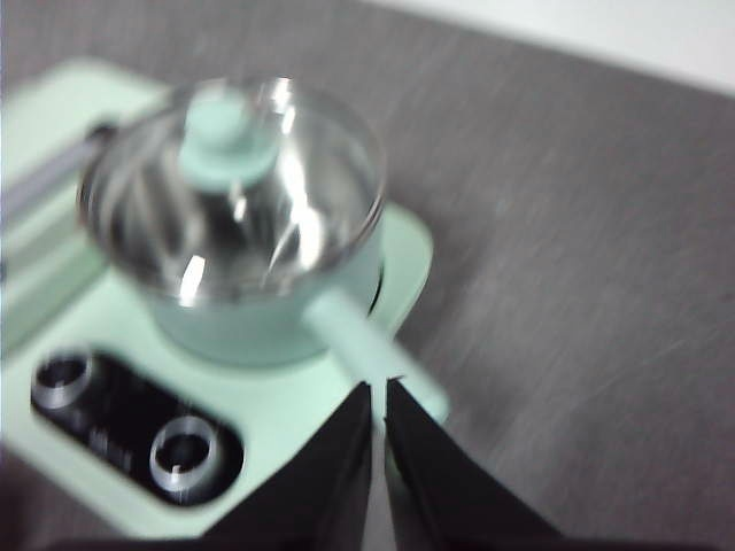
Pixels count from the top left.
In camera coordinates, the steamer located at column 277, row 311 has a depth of 25.1 cm.
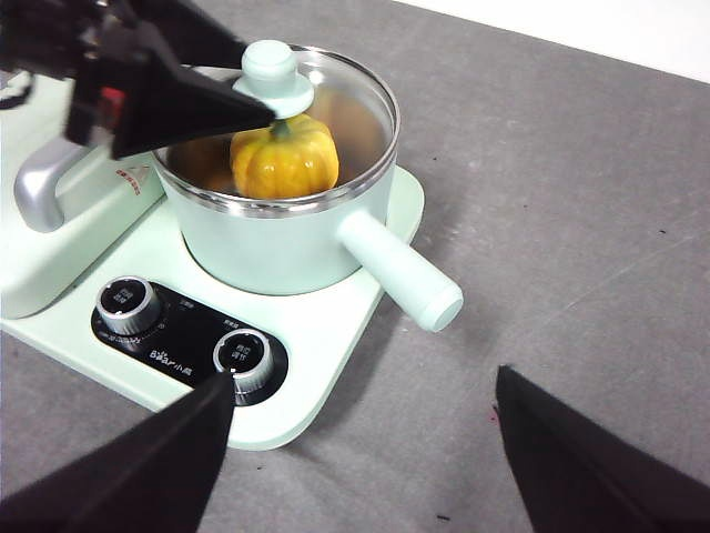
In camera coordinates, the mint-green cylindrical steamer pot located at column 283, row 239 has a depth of 29.4 cm.
